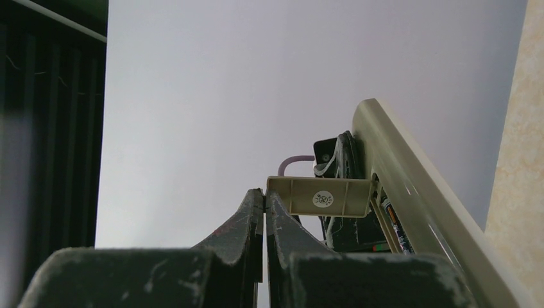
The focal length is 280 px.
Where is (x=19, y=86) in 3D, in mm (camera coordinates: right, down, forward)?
(-1420, -387, 1541)

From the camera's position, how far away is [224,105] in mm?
674

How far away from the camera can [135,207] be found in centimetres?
73.7

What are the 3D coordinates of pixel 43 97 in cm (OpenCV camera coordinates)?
(-139.4, -35.3, 166.9)

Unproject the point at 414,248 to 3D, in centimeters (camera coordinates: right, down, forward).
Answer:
(5.6, 3.6, 10.9)

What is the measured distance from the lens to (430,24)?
0.58 meters

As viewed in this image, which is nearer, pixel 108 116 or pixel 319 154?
pixel 319 154

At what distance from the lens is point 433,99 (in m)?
0.59

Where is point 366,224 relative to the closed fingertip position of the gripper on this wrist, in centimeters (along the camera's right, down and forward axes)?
(7.0, 2.8, 4.5)

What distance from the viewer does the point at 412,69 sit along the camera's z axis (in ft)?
1.96

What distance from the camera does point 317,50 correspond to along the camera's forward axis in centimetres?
62.8

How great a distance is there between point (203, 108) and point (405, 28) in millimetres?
492

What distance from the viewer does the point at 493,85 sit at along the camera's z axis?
570 mm

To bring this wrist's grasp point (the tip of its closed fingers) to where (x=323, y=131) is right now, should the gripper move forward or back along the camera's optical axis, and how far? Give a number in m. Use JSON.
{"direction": "forward", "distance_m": 0.491}

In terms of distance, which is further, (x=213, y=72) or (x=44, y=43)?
(x=44, y=43)

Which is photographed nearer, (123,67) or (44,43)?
(123,67)

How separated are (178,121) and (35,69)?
154.2 cm

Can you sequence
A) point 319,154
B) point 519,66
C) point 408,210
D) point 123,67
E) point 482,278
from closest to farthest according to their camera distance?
point 482,278 → point 408,210 → point 319,154 → point 519,66 → point 123,67

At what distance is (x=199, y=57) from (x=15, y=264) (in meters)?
1.85

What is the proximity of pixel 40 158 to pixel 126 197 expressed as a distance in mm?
1396

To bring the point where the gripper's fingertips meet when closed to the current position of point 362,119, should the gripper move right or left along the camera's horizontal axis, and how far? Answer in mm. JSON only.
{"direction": "right", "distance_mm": 56}

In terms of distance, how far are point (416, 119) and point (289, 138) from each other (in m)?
0.28

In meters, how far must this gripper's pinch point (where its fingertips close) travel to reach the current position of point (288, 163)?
0.50

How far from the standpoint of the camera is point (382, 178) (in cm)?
13.6

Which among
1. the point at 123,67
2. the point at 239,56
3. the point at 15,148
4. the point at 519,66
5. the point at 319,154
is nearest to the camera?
the point at 319,154

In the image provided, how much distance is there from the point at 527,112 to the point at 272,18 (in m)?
0.52

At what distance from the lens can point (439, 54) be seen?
0.59 meters
